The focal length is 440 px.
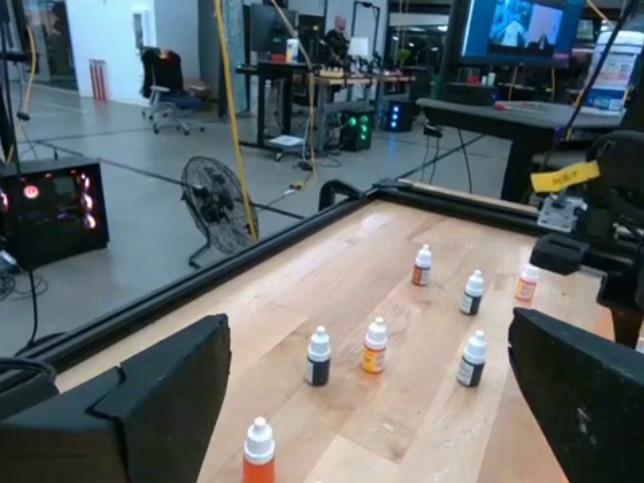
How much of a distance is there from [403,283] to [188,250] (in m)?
1.909

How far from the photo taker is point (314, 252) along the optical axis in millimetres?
583

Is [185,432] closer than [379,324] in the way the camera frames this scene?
Yes

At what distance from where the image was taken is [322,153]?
3866mm

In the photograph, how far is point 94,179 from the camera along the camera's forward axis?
2.136m

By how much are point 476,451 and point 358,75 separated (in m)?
3.756

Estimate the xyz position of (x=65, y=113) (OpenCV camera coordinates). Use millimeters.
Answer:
(-2858, -1425, 4844)

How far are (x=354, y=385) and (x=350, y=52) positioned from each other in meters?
3.865

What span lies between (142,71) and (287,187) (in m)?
2.643

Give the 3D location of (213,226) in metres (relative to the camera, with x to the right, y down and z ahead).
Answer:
(-0.534, -0.076, 2.160)

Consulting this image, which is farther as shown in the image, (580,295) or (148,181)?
(148,181)

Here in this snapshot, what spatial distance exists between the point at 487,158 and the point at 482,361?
3.525 metres

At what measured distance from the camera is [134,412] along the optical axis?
0.205 ft

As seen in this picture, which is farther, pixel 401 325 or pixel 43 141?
pixel 43 141

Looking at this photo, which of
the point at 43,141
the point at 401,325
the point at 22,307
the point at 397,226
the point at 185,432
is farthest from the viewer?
the point at 43,141

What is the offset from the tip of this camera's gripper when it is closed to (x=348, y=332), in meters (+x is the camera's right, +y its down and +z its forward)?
(0.014, 0.069, 0.316)

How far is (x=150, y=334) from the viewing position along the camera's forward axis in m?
0.396

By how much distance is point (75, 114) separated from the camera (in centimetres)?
482.5

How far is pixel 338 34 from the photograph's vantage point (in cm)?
360.8

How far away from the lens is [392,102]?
173.97 inches

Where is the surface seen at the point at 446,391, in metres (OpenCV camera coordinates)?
(0.103, 0.124, 0.356)

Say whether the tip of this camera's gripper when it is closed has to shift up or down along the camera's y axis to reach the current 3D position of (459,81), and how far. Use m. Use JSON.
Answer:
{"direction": "up", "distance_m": 0.460}

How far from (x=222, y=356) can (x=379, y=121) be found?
15.366 feet

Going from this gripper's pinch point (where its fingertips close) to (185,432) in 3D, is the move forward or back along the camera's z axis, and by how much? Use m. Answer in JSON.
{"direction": "back", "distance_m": 0.030}

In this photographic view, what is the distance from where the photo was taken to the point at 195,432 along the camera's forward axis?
8.4 cm

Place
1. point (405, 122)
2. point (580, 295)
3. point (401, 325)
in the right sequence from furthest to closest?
point (405, 122)
point (580, 295)
point (401, 325)

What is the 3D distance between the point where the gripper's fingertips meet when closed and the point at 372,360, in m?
0.269
